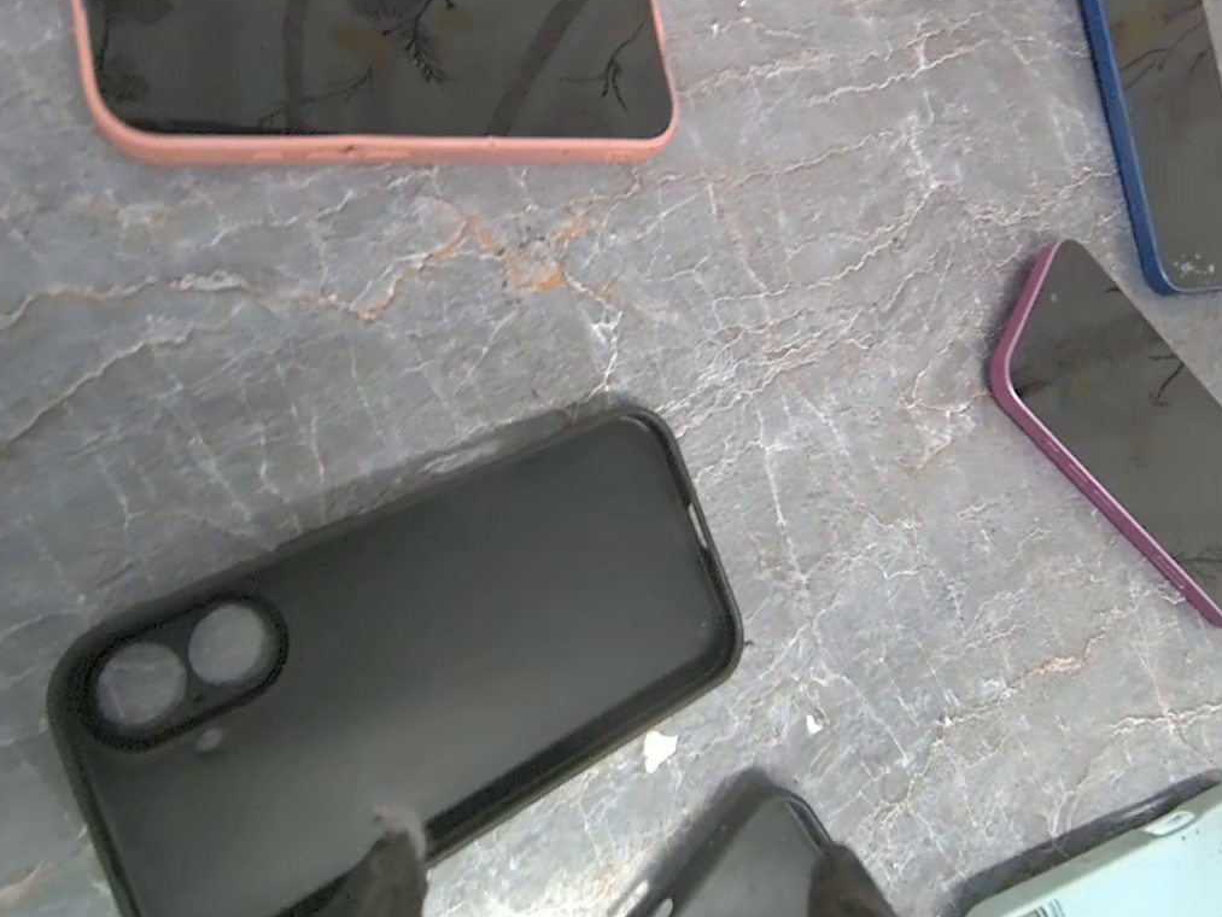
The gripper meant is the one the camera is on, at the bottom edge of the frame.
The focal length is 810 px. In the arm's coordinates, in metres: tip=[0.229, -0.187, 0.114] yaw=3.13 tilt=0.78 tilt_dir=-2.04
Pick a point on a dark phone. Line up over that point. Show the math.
Dark phone: at (432, 659)
Where the gripper would land: (423, 745)
Error right in the image ~ 0.001 m
Error up in the image ~ 0.018 m
Image right, in the arm's axes = (cos(yaw), sin(yaw)) = (cos(3.13), sin(3.13)) = (-1.000, 0.012)
Image up, in the arm's axes = (-sin(yaw), cos(yaw)) = (-0.012, -1.000)
Move = error right * image right + error up * image up = 0.001 * (-1.000, 0.012) + 0.018 * (-0.012, -1.000) = (-0.001, -0.018) m
Target = tip + move = (0.229, -0.187) + (-0.001, -0.018) = (0.228, -0.205) m
Length of the move = sqrt((-0.001)**2 + (-0.018)**2) = 0.018 m
Lined up to begin with (within 0.02 m)? 0.018 < 0.02, so yes
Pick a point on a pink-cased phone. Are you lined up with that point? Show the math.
Pink-cased phone: at (150, 146)
Where the gripper would land: (423, 745)
Error right in the image ~ -0.068 m
Error up in the image ~ 0.122 m
Image right, in the arm's axes = (cos(yaw), sin(yaw)) = (cos(3.13), sin(3.13)) = (-1.000, 0.012)
Image up, in the arm's axes = (-sin(yaw), cos(yaw)) = (-0.012, -1.000)
Move = error right * image right + error up * image up = -0.068 * (-1.000, 0.012) + 0.122 * (-0.012, -1.000) = (0.067, -0.123) m
Target = tip + move = (0.229, -0.187) + (0.067, -0.123) = (0.296, -0.310) m
Length of the move = sqrt(0.067**2 + (-0.123)**2) = 0.140 m
Lined up (within 0.02 m)? 0.140 >= 0.02, so no
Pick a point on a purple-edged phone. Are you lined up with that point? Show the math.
Purple-edged phone: at (1091, 383)
Where the gripper would land: (423, 745)
Error right in the image ~ 0.231 m
Error up in the image ~ 0.102 m
Image right, in the arm's axes = (cos(yaw), sin(yaw)) = (cos(3.13), sin(3.13)) = (-1.000, 0.012)
Image up, in the arm's axes = (-sin(yaw), cos(yaw)) = (-0.012, -1.000)
Move = error right * image right + error up * image up = 0.231 * (-1.000, 0.012) + 0.102 * (-0.012, -1.000) = (-0.232, -0.099) m
Target = tip + move = (0.229, -0.187) + (-0.232, -0.099) = (-0.003, -0.286) m
Length of the move = sqrt((-0.232)**2 + (-0.099)**2) = 0.252 m
Lined up (within 0.02 m)? 0.252 >= 0.02, so no
